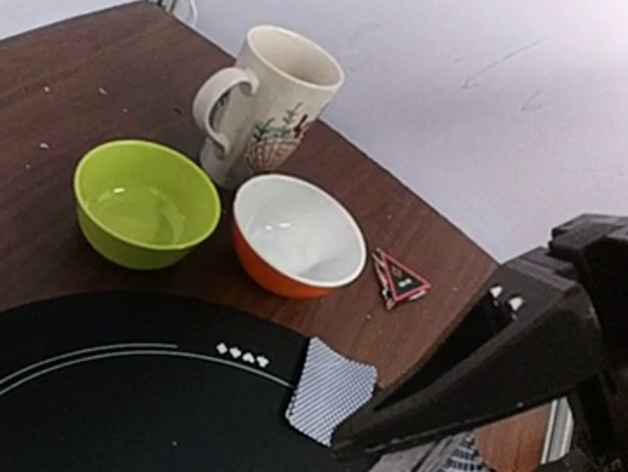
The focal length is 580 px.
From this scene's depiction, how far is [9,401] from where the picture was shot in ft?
1.024

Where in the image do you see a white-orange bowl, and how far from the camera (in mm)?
(297, 233), 508 mm

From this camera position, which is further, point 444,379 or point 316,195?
point 316,195

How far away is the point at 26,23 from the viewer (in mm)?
567

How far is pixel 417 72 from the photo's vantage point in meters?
0.701

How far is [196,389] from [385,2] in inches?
20.44

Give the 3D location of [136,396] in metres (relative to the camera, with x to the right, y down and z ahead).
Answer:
(-0.117, 0.104, 0.359)

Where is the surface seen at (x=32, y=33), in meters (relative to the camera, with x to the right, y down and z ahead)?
(-0.307, -0.231, 0.572)

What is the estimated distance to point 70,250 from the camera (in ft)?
1.355

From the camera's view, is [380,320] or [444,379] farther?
[380,320]

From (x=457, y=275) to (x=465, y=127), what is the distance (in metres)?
0.191

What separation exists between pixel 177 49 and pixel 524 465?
1.980 ft

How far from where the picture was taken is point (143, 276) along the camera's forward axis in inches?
16.93

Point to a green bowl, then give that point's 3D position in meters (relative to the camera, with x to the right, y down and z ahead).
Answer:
(146, 203), at (-0.135, -0.027, 0.461)

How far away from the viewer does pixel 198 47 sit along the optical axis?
706mm

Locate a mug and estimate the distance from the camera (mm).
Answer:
(268, 99), 470 mm

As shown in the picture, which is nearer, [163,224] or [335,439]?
[335,439]

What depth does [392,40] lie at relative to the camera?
2.285 feet

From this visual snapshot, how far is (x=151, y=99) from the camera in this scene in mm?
587

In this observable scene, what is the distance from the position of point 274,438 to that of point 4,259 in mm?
233
